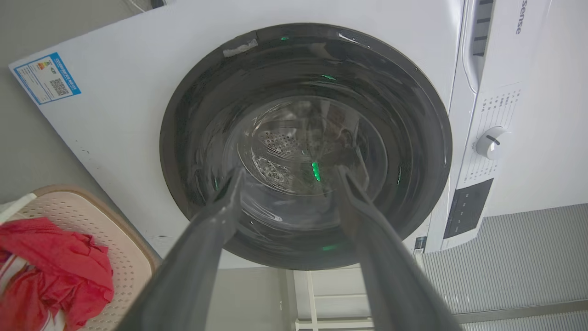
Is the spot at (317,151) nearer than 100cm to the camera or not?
yes
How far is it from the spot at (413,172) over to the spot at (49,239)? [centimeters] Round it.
61cm
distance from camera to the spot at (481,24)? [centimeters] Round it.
31cm
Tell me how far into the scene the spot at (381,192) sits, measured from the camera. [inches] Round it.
17in
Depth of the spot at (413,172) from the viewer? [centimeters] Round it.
39cm
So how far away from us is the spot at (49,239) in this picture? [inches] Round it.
13in
